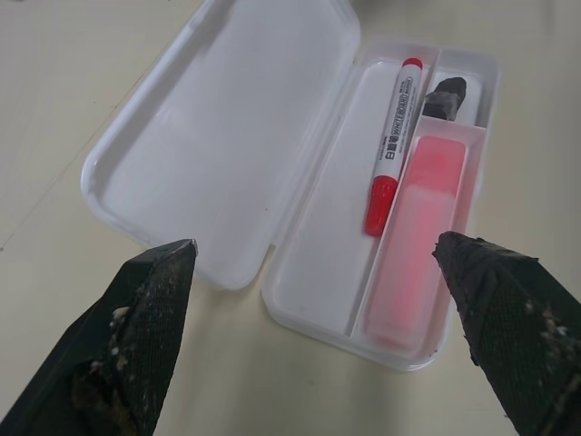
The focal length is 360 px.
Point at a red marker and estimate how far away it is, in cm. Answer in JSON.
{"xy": [398, 124], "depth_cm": 20.7}
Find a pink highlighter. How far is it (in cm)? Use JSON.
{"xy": [406, 282], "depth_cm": 17.2}
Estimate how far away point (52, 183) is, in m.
0.241
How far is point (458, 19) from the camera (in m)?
0.259
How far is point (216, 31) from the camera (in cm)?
16.2
